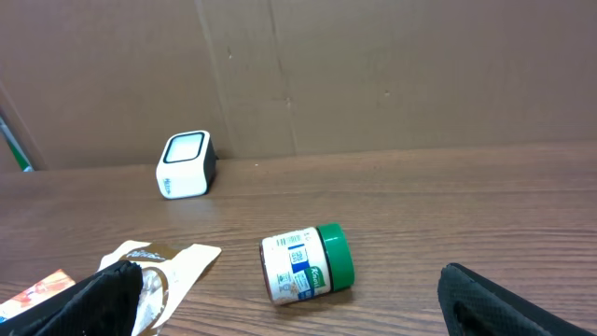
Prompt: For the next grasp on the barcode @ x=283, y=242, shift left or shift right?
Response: The barcode @ x=283, y=242? left.

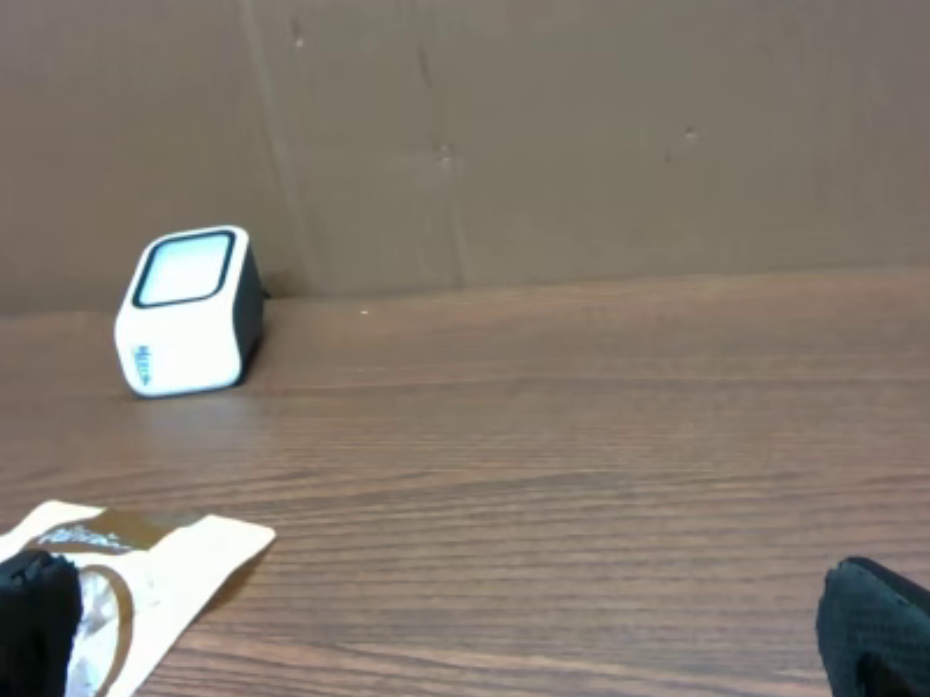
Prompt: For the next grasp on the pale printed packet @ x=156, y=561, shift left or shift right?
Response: The pale printed packet @ x=156, y=561? left.

